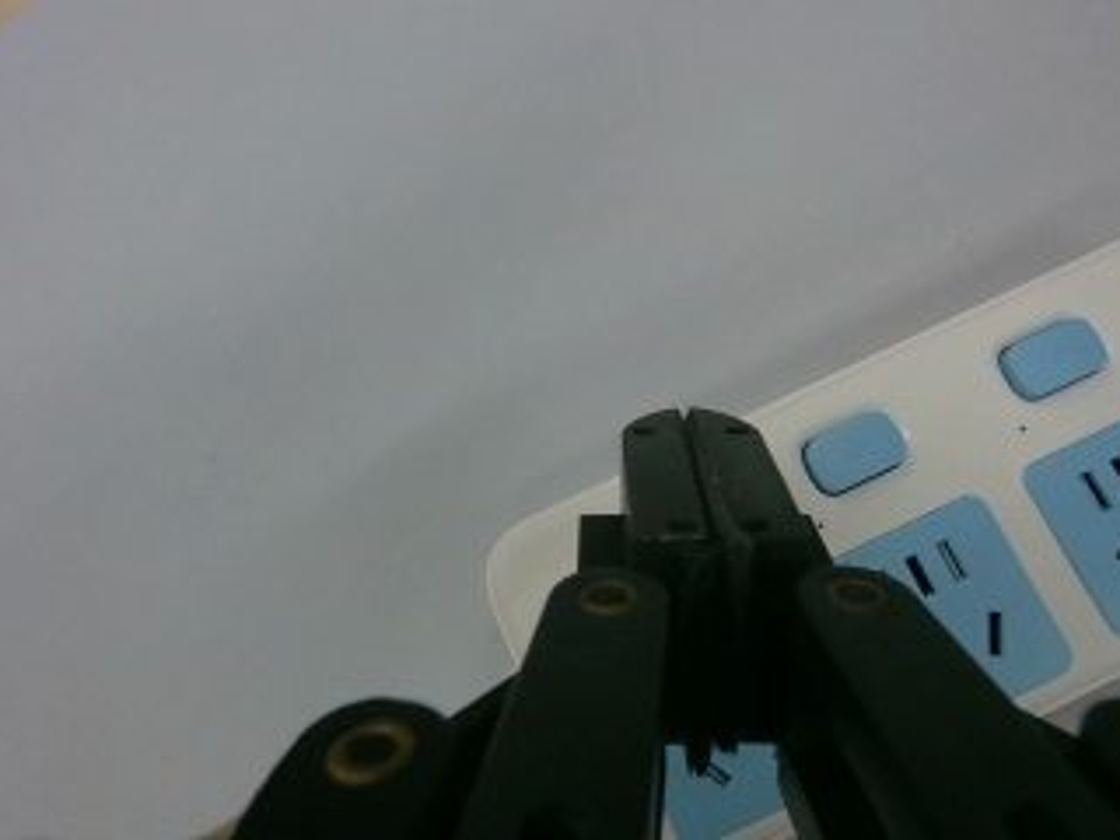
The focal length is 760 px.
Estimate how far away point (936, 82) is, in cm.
19.7
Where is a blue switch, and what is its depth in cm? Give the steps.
Location: (1058, 355)
Opposite edges: (1005, 380), (1101, 336)
Span in the image = √((1101 − 1005)² + (380 − 336)²) = 106 px
Actual span ≈ 2.0 cm
Depth = focal length × actual span / span in the image = 760 × 2.0 / 106 = 14.3 cm
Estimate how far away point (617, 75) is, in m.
0.204
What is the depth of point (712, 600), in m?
0.081
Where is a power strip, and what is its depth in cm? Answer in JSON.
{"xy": [1069, 463], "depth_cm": 14.0}
